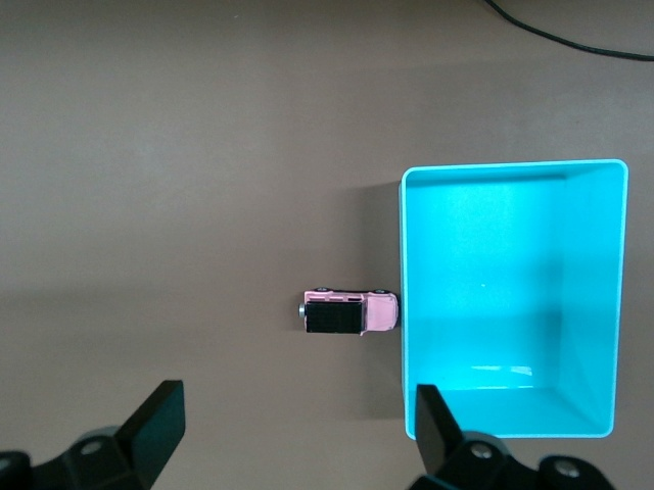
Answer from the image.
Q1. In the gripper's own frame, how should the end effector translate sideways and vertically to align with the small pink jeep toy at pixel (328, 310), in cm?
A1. The gripper should go 1.3 cm to the right and 6.1 cm down.

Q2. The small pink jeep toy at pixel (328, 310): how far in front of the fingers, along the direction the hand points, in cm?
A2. Something like 33.6 cm.

